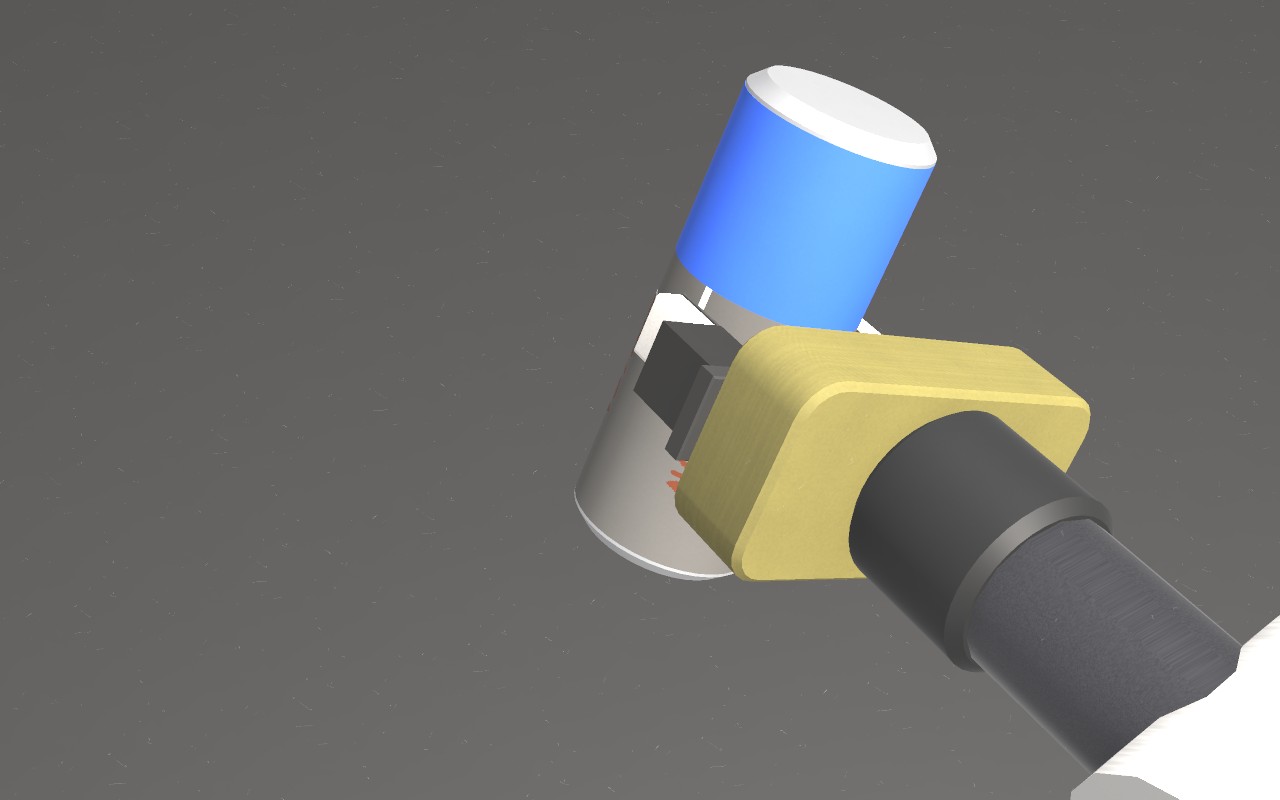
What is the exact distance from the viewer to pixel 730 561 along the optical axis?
1.371 ft

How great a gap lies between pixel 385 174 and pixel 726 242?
1522 millimetres

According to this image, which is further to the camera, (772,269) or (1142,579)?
(772,269)

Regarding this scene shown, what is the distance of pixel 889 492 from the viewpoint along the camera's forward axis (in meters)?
0.416

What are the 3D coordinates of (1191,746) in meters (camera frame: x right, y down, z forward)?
(0.105, 0.066, 0.346)

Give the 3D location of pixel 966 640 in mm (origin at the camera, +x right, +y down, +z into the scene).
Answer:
(73, 54, 405)

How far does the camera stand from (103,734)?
1497 mm

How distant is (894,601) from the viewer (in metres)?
0.423

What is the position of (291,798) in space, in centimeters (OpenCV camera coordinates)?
(-28.0, 32.1, 146.5)

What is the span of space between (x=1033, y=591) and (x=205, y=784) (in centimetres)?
119.7

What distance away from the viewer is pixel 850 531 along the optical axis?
42.6 centimetres

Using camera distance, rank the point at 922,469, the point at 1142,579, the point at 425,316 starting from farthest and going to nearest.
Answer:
the point at 425,316 > the point at 922,469 > the point at 1142,579

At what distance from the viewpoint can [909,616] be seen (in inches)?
16.50

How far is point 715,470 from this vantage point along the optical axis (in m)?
0.421

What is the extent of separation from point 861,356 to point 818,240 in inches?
1.70

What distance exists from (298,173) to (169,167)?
137 mm

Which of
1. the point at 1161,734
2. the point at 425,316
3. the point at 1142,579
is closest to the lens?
the point at 1161,734

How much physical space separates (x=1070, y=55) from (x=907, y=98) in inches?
8.44

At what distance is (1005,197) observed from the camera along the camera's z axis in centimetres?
194.9

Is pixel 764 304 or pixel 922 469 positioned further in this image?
pixel 764 304

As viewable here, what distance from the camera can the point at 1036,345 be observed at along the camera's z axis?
181.1cm

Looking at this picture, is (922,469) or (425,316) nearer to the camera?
(922,469)

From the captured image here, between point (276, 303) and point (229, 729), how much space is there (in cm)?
48.3
